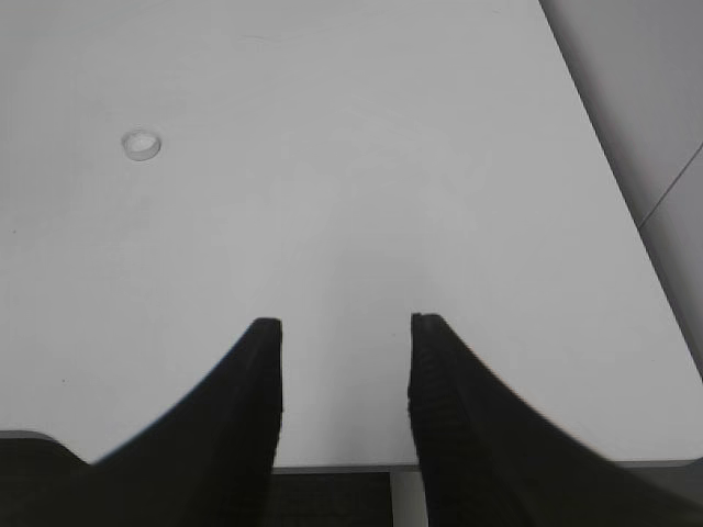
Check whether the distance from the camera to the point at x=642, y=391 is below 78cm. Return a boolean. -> true
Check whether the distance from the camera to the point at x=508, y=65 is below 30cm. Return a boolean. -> false
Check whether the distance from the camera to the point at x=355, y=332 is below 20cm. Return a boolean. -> false
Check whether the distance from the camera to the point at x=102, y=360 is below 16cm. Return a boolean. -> false
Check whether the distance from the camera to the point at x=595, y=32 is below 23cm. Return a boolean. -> false
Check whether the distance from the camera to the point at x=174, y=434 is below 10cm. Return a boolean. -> true
